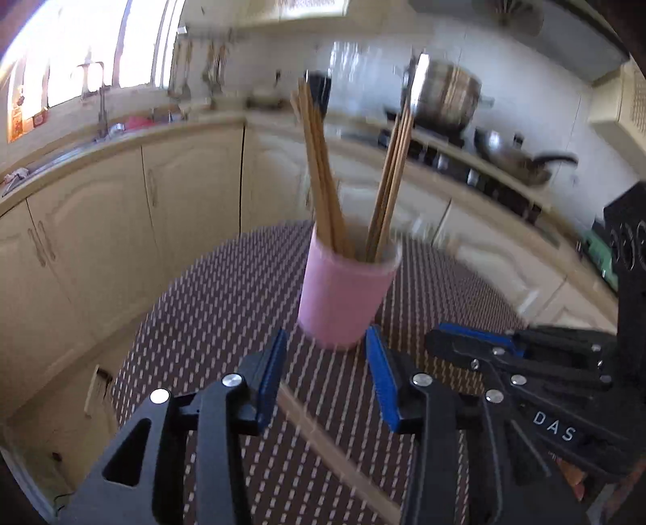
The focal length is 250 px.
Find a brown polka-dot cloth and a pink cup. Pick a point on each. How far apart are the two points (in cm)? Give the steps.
Brown polka-dot cloth: at (223, 310), depth ≈ 25.7 cm
Pink cup: at (344, 292), depth ≈ 19.4 cm
Offset in the image plane ≈ 13.1 cm
Depth offset = 25.7 - 19.4 = 6.3 cm
Distance = sqrt(offset in the image plane^2 + depth offset^2) = sqrt(13.1^2 + 6.3^2) = 14.5 cm
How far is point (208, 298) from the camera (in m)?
0.264
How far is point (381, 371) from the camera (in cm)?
9.1
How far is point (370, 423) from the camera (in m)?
0.193
